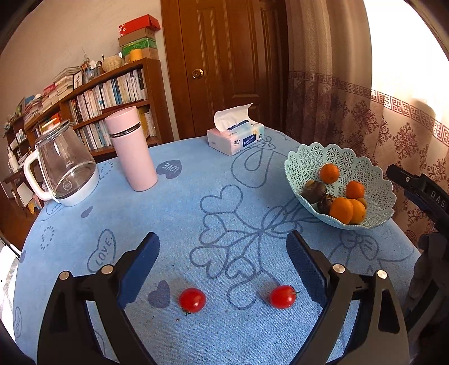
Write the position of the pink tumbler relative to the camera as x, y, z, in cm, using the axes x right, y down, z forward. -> (-16.7, -8.5, 25.8)
